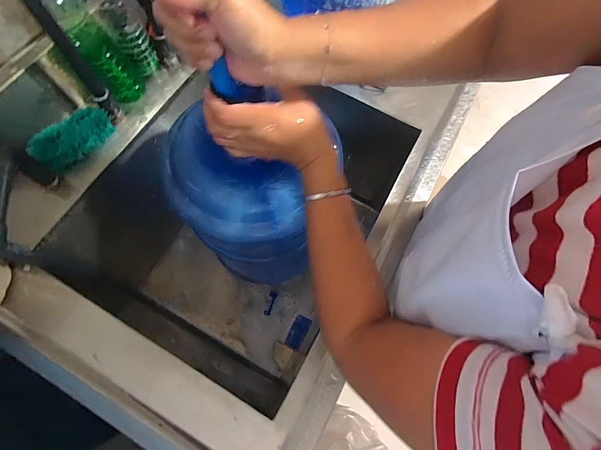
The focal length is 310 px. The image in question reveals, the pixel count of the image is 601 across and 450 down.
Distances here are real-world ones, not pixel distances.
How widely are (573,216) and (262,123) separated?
255mm

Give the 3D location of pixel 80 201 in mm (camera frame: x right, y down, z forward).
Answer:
(-359, -39, 501)

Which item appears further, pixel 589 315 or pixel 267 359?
pixel 267 359

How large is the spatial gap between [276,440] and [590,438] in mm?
350

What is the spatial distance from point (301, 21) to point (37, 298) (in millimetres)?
521

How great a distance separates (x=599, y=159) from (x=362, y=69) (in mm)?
193

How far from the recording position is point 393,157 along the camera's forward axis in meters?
0.87

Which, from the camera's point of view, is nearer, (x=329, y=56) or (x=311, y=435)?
(x=329, y=56)

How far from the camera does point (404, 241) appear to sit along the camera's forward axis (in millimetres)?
485

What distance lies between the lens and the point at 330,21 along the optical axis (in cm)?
26.6

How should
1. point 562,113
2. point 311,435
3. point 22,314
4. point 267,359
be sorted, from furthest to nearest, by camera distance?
point 267,359 → point 22,314 → point 311,435 → point 562,113

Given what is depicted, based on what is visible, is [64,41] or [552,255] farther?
[64,41]

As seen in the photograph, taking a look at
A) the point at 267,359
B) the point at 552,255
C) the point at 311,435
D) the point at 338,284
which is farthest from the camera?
the point at 267,359

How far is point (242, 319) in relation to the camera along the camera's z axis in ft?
2.54

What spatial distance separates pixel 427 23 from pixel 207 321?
726mm

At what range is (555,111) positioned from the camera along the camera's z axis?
0.708 feet

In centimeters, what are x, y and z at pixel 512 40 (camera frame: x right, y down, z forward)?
(18.6, -16.2, 26.9)

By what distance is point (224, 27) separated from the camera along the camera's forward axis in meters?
0.23

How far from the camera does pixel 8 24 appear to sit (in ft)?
1.65

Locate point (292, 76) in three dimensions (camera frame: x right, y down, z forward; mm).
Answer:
(-7, -136, 280)

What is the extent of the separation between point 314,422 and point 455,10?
0.48 m

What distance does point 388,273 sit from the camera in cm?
45.3

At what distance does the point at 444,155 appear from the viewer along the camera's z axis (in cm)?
53.2
